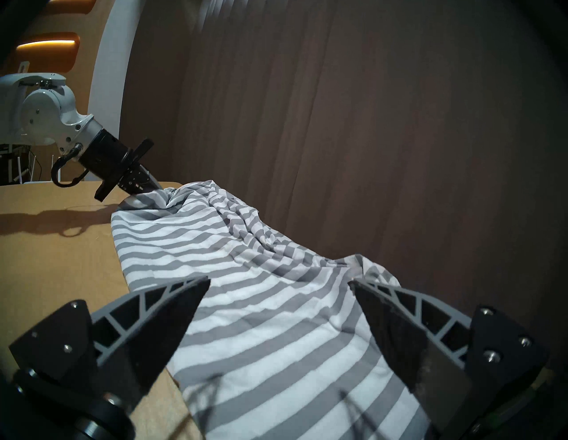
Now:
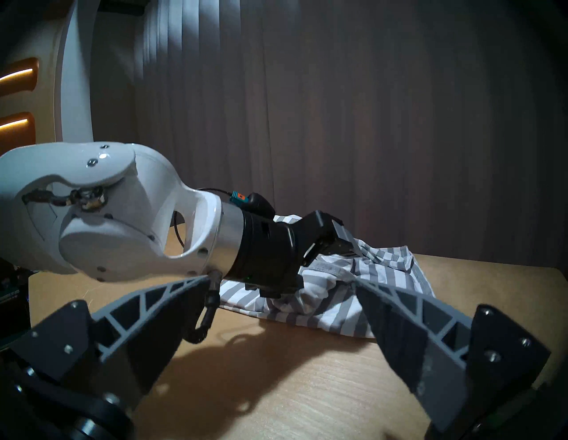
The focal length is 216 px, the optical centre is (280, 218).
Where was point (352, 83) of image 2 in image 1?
[425, 76]
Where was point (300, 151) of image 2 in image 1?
[338, 143]
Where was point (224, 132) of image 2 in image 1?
[261, 102]
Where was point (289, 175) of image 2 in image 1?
[317, 168]
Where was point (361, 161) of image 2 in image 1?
[411, 175]
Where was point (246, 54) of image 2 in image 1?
[309, 22]
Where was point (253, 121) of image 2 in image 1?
[295, 96]
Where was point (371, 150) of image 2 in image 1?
[428, 165]
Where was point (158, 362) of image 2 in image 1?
on the gripper
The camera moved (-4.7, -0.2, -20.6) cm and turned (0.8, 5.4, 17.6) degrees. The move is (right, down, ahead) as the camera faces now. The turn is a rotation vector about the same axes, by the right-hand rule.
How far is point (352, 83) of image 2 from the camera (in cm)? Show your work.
In image 1: (425, 76)
Lens distortion: too large to triangulate
Estimated depth ~ 88.0 cm
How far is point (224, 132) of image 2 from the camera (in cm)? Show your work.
In image 1: (261, 102)
Lens distortion: small
With the camera's turn undone = (261, 102) rotated by (-0.8, -5.4, -17.6) degrees = (206, 118)
Parallax in x = 206 - 224 = -18 px
Pixels from centre = 206 - 280 = -74 px
Depth = (focal length * move right - pixels from centre * move ahead) / parallax = (216 * (-4.7) - (-74) * (-20.6)) / (-18) = (-1015.2 - 1524.4) / (-18) = -2539.6 / (-18) = 141.1 cm
